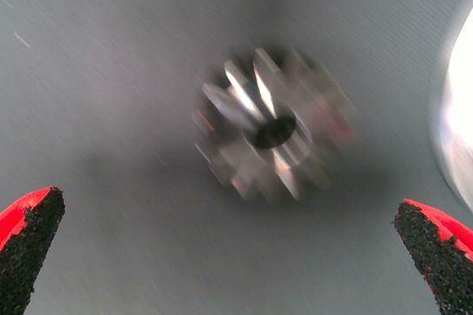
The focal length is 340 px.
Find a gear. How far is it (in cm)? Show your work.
Position in the image: (276, 126)
Edge pixels: (202, 88), (333, 159)
Span in pixels = sqrt((333 - 202)**2 + (159 - 88)**2) = 149 px
True span ~ 5.2 cm
Distance from the camera = focal length * true span / span in pixels = 340 * 5.2 / 149 = 11.9 cm
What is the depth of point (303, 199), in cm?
12.5
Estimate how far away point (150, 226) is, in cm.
13.1
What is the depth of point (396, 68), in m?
0.11
